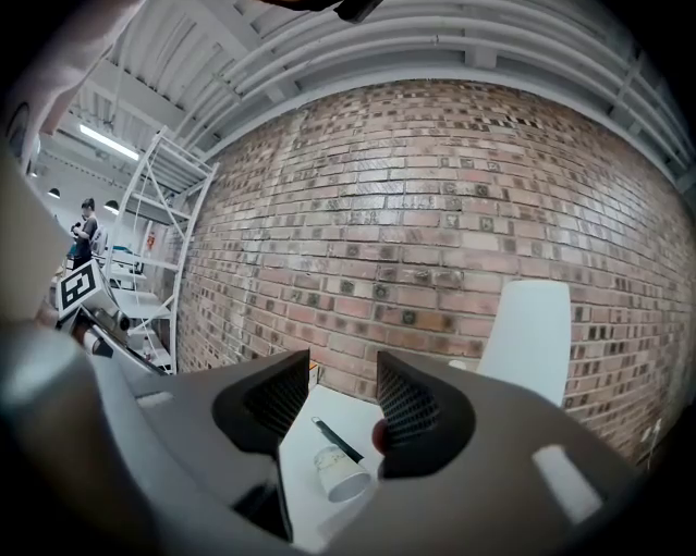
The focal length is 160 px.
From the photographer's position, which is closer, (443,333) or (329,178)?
(443,333)

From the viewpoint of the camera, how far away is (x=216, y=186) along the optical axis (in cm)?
104.7

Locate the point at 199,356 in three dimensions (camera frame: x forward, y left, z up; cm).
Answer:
(78.7, 95.1, -51.5)

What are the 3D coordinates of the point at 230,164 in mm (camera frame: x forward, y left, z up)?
(1030, 985, 949)

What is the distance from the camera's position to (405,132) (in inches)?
20.91

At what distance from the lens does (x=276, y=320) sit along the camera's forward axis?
0.599 m

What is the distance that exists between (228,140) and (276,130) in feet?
3.290

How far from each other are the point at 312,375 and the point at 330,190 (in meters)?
0.666

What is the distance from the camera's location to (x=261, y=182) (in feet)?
2.576

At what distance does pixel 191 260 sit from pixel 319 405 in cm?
138.9

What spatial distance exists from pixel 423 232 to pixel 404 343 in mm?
330

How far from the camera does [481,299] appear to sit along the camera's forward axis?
38.0 centimetres

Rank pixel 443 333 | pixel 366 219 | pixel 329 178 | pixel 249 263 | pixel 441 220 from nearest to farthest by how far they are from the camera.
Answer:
pixel 443 333
pixel 441 220
pixel 366 219
pixel 329 178
pixel 249 263

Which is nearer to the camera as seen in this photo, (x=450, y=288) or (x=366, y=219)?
(x=450, y=288)

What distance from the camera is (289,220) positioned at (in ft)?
2.141

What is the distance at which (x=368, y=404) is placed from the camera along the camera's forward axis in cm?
42.8

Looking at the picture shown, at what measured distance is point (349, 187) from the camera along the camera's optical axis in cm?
57.6

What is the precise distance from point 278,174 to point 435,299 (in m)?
0.916

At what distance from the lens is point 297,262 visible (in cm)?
60.2

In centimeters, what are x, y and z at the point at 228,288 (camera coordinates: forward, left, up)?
(74.1, 62.1, -6.0)

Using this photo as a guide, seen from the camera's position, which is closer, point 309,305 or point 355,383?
point 355,383

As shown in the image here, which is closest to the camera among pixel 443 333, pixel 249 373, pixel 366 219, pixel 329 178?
pixel 249 373

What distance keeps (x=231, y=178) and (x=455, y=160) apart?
1386 millimetres
